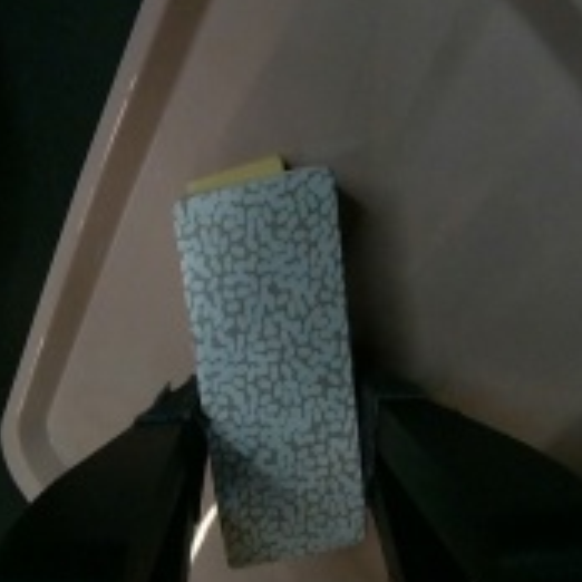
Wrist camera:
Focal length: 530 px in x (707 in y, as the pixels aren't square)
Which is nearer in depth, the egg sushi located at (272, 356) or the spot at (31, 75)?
The egg sushi located at (272, 356)
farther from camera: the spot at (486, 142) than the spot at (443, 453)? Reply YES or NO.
YES
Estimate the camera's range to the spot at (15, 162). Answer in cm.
17.0 cm
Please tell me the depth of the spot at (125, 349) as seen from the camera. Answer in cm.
16.8 cm
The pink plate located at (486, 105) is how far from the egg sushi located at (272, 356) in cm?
6.2 cm
